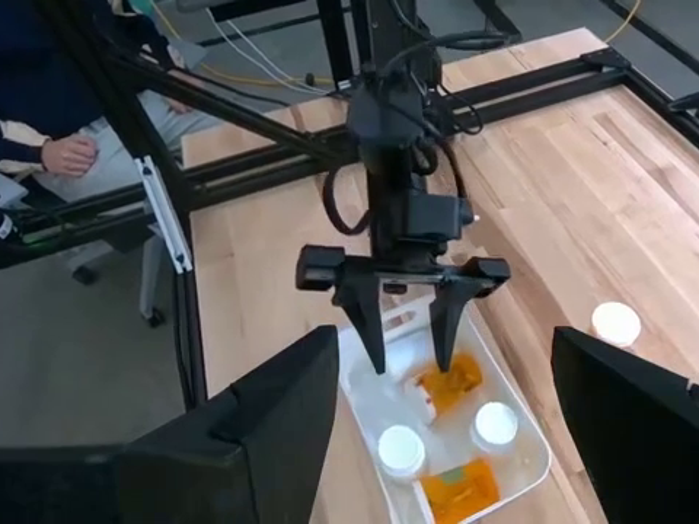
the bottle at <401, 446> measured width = 39mm.
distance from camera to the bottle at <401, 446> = 400mm.
